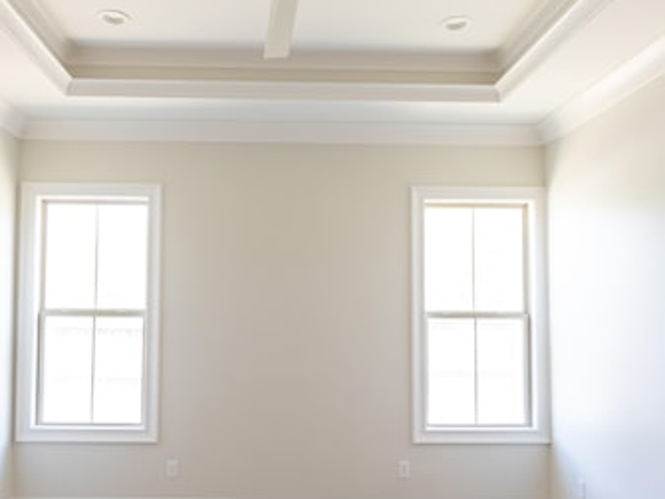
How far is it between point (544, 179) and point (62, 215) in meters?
3.36

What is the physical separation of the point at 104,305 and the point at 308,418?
5.25 ft

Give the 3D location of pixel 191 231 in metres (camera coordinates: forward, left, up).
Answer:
(4.22, 0.97, 0.12)

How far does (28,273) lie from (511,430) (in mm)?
3442

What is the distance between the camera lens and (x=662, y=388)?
3.09m

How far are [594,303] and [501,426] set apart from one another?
111 centimetres

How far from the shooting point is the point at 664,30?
9.70 feet

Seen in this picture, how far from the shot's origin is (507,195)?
443 centimetres

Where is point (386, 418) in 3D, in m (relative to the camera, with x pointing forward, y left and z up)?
(4.21, -0.36, -1.15)

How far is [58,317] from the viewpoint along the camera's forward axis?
4.17m

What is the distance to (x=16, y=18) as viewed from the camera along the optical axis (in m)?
2.87

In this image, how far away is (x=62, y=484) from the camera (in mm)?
4012

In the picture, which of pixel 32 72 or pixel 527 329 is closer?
pixel 32 72

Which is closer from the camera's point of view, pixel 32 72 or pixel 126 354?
pixel 32 72

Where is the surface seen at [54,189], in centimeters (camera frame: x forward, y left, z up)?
(417, 190, 40)

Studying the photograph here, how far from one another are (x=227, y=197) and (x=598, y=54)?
2.37 m

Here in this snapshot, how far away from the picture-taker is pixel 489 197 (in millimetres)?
4418

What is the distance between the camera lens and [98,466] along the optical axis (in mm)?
4034

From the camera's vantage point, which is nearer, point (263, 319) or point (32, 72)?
point (32, 72)

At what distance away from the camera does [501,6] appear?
10.9ft

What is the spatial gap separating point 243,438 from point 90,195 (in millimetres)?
1948
